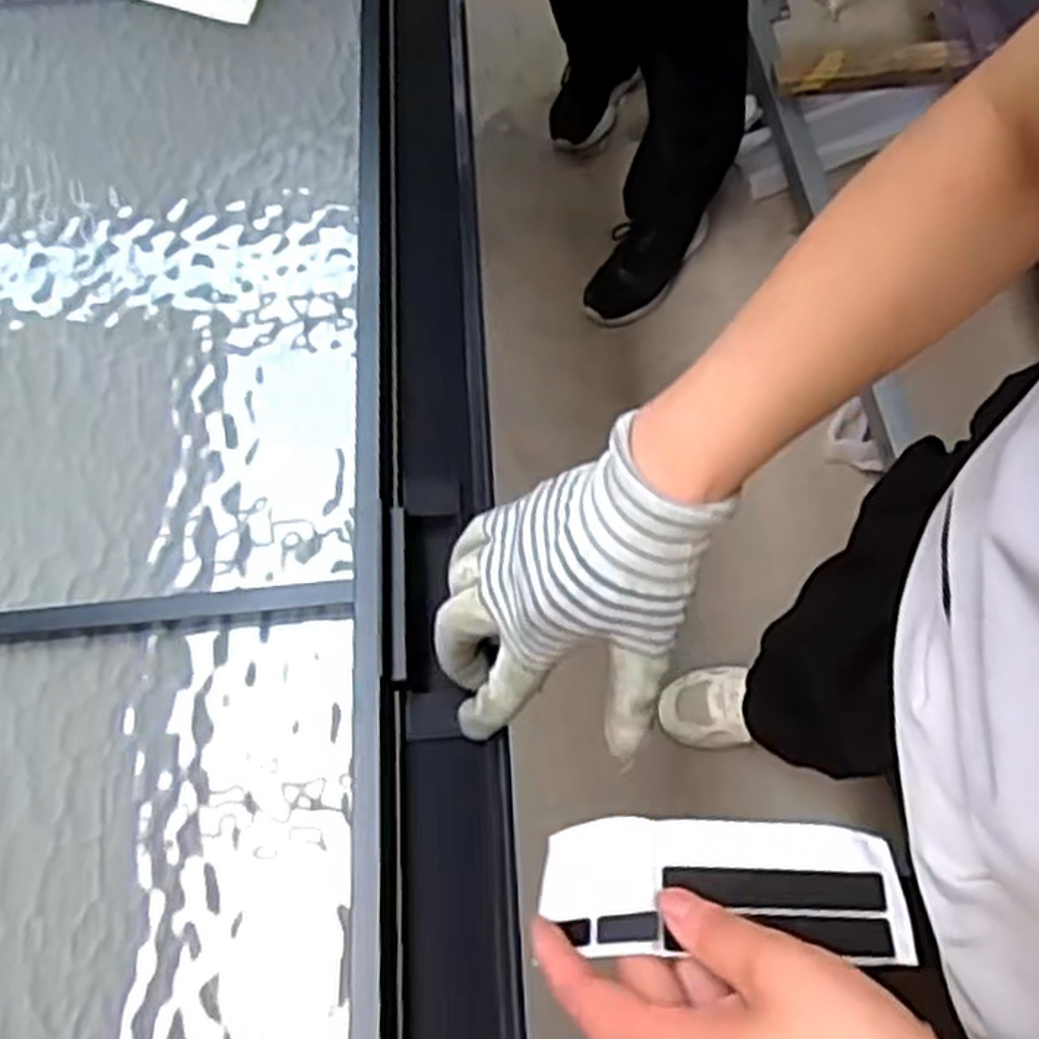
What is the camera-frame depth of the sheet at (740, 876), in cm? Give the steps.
Opposite edges: (539, 887), (907, 896)
Actual size parallel to the image plane ≈ 13.6 cm
Size in pixels = √((907 - 539)² + (896 - 887)²) = 368 px
Focal length ≈ 980 px
Depth = focal length × actual size / size in pixels = 980 × 13.6 / 368 = 36.2 cm
